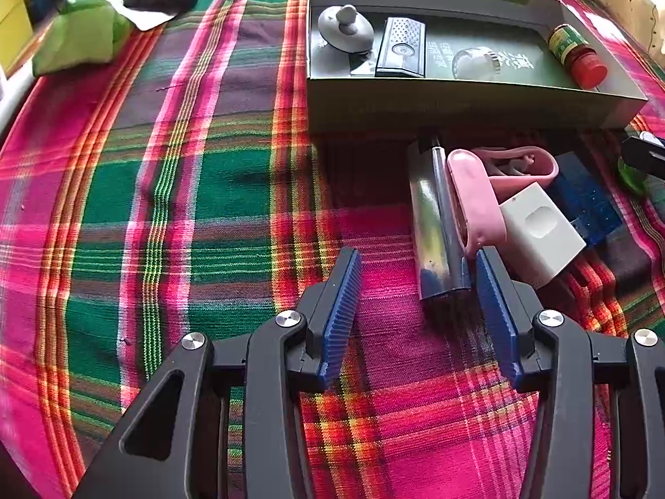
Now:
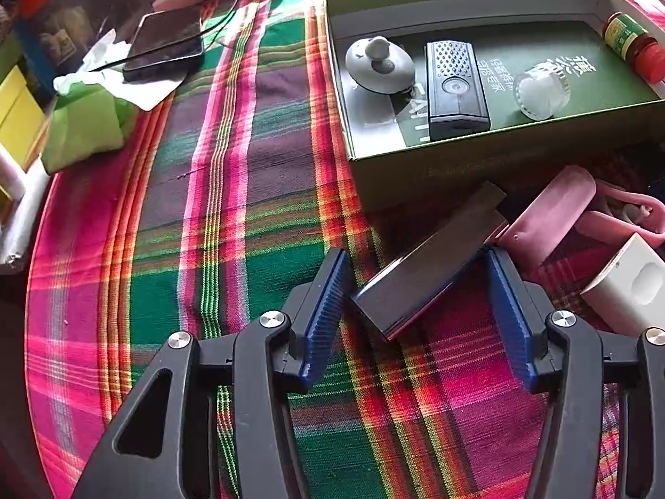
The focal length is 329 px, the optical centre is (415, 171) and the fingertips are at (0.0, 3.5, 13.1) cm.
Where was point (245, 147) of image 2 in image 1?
[220, 73]
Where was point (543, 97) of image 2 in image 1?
[474, 72]
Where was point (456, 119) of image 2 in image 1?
[397, 71]
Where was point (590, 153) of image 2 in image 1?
[509, 124]
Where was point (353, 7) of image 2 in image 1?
out of view
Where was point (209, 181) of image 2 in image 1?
[184, 95]
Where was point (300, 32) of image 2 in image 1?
out of view
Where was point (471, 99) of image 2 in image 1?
[413, 61]
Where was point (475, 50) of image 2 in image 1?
[427, 30]
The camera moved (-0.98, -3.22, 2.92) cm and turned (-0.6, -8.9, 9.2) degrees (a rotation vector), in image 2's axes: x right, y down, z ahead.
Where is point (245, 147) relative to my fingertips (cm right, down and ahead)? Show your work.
Match in image 1: (220, 73)
Lens distortion: too large to triangulate
Depth by eye ≈ 16.4 cm
Right of the camera ≈ -9.4 cm
Down from the camera ≈ -1.3 cm
From the fingertips = (right, down, depth) - fingertips = (-9.4, -1.3, 16.4) - (0.0, 3.5, 13.1) = (-9.4, -4.8, 3.3) cm
Between the fingers? no
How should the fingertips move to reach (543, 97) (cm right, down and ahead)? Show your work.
Match in image 1: (474, 72)
Lens distortion: small
Without the rotation = (474, 72) rotated by (0.6, 8.9, -9.2) degrees = (511, 52)
Shift in y = 52 - 97 = -45 px
Pixels from centre = 52 - 171 = -119 px
Depth = (focal length * move down - pixels from centre * move ahead) / shift = (329 * (-3.22) - (-119) * 2.92) / (-45) = (-1059.38 - (-347.48)) / (-45) = -711.9 / (-45) = 15.8 cm
Right of the camera ≈ 6.6 cm
Down from the camera ≈ -3.8 cm
From the fingertips = (right, down, depth) - fingertips = (6.6, -3.8, 15.8) - (0.0, 3.5, 13.1) = (6.6, -7.3, 2.7) cm
Between the fingers? no
